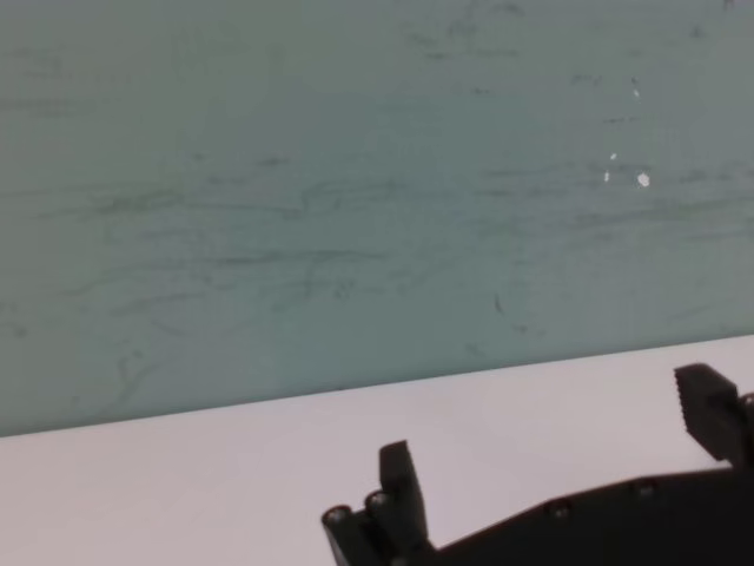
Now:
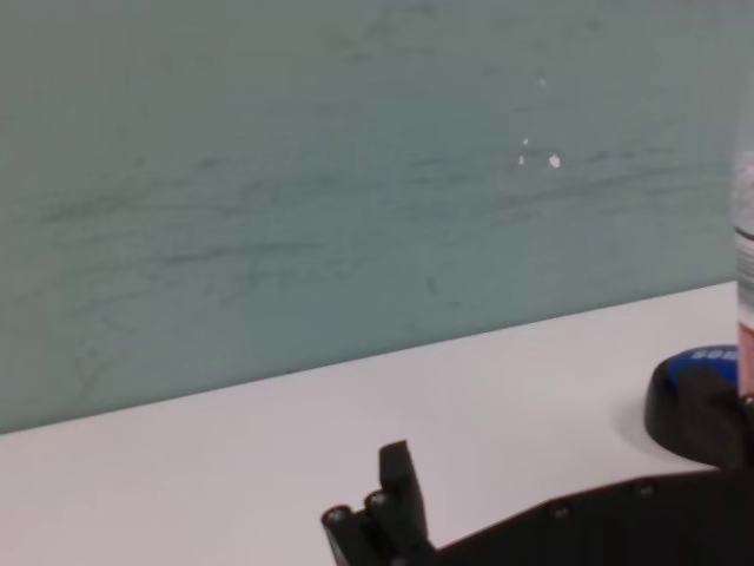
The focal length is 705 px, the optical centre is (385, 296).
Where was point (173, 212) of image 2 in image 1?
[230, 212]
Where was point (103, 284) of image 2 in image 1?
[152, 283]
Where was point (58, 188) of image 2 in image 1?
[112, 179]
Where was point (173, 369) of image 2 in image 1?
[218, 377]
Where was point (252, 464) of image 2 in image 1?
[295, 492]
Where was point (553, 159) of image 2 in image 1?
[641, 177]
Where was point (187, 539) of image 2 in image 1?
out of view
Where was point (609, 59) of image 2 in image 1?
[715, 71]
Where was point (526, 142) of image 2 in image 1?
[613, 157]
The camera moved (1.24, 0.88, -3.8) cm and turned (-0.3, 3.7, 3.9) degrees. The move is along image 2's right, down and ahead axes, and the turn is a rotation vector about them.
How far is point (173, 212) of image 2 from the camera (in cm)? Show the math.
Same point in image 1: (230, 212)
Lens distortion: small
With the camera's turn undone = (230, 212) rotated by (0.3, -3.7, -3.9) degrees = (176, 219)
Parallax in y = 219 − 212 = 7 px, too small to triangulate
Depth ≈ 48.8 cm
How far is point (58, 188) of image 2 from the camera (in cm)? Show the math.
Same point in image 1: (112, 179)
Lens distortion: small
With the camera's turn undone = (112, 179) rotated by (0.3, -3.7, -3.9) degrees = (50, 193)
Parallax in x = 50 − 58 = -8 px, too small to triangulate
Depth ≈ 46.8 cm
